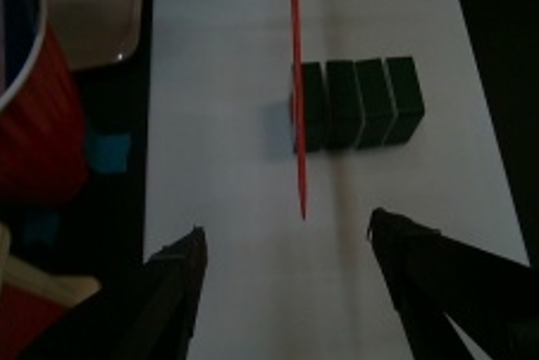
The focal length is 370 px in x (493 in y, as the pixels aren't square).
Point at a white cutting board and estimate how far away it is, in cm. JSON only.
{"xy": [299, 358], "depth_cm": 24.2}
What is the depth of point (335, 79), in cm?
26.3
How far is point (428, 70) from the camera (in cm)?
31.4
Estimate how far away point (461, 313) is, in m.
0.090
